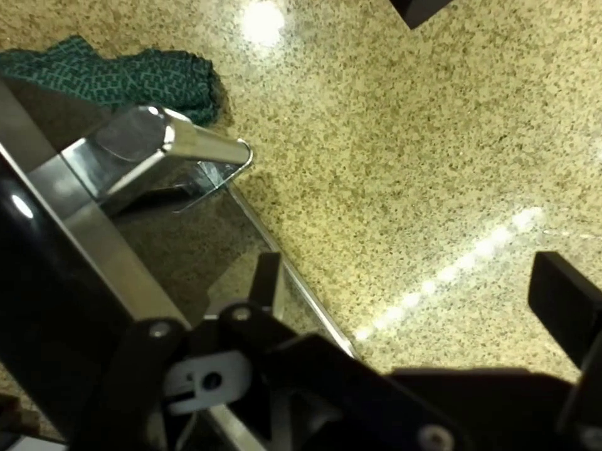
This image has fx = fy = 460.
<question>From where this photo was taken, how far away is the spot at column 28, row 424? No need to be exact.</question>
<answer>Roughly 0.43 m from the viewpoint.</answer>
<question>How far apart, point to point, are the spot at column 28, row 424 and the spot at column 347, row 99? No need to be exact.</question>
<answer>About 0.41 m, straight-line.</answer>
<question>Give me the range from the camera to the spot at column 100, row 34. No need to be exact.</question>
<answer>About 0.40 m.</answer>
